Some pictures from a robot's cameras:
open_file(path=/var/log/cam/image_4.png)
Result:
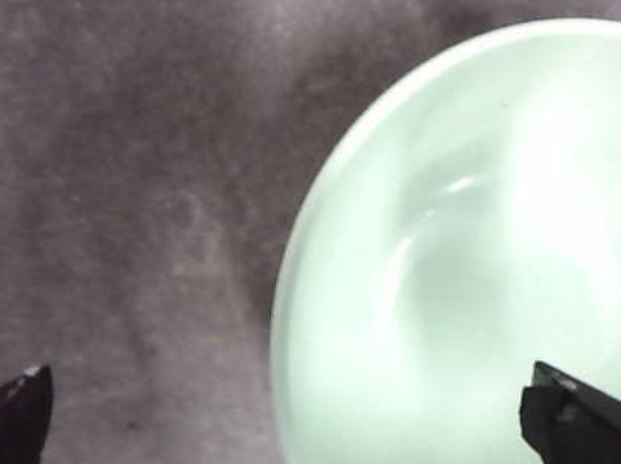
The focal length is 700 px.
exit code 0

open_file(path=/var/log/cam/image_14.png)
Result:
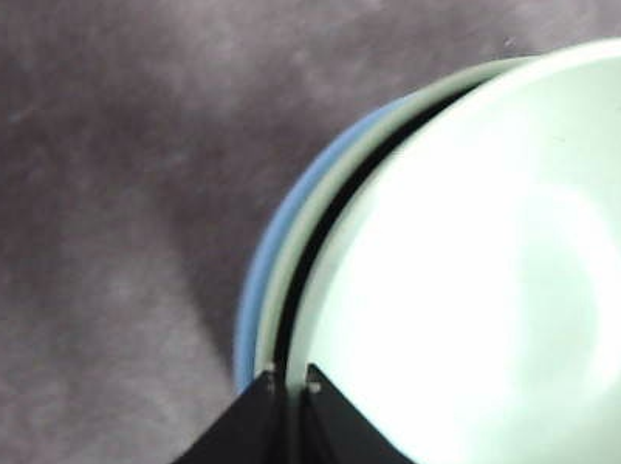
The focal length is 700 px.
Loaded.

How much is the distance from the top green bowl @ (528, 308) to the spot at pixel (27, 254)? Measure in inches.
5.5
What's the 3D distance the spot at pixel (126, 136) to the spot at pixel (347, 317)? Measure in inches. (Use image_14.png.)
3.9
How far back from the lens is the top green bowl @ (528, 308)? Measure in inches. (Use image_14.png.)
7.0
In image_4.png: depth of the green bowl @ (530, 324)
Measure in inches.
7.9
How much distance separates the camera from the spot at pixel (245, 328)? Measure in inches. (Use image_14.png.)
7.4
